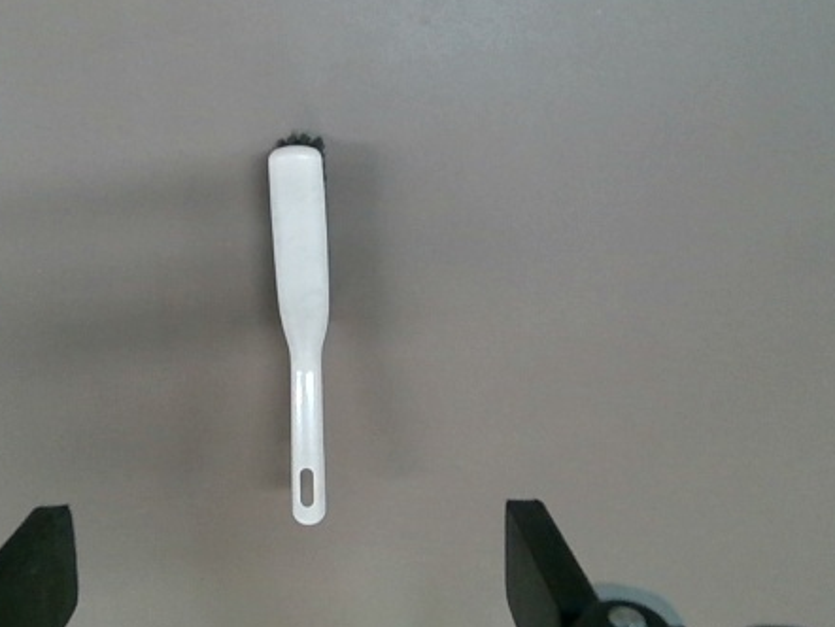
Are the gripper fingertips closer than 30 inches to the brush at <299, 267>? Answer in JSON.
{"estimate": true}
